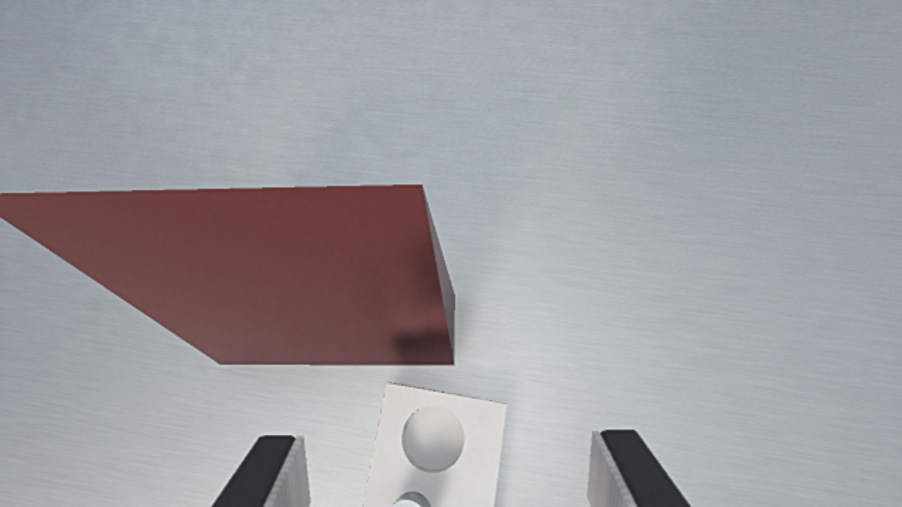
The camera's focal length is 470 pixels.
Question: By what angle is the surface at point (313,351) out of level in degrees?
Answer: 75

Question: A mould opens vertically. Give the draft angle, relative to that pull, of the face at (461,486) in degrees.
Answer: 90

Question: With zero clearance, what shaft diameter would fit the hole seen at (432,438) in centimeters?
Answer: 3.3

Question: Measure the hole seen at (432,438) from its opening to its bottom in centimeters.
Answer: 1.0

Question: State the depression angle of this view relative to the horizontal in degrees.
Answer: 73

